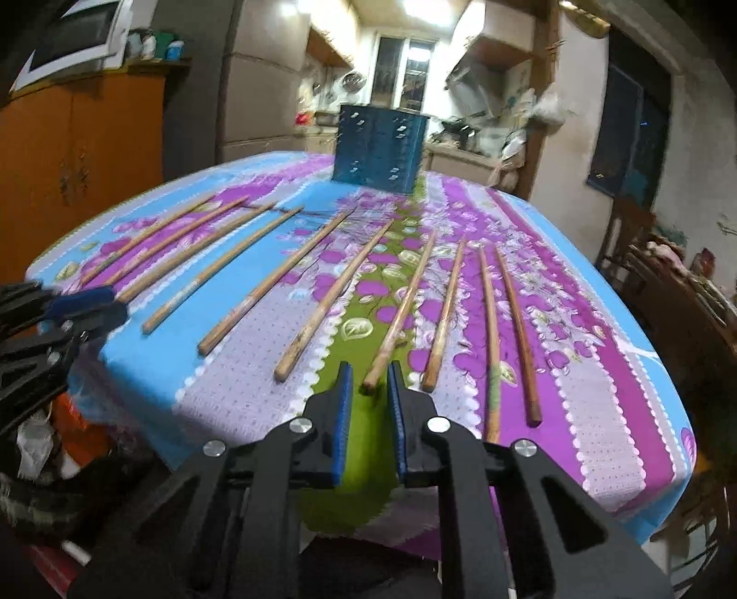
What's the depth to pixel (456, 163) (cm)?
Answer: 155.8 cm.
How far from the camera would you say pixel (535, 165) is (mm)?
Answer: 1231 mm.
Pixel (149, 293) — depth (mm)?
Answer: 159 mm.
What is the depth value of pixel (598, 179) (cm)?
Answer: 118.2 cm.
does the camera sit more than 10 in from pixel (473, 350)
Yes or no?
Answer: No.
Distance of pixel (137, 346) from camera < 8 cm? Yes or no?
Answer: No.
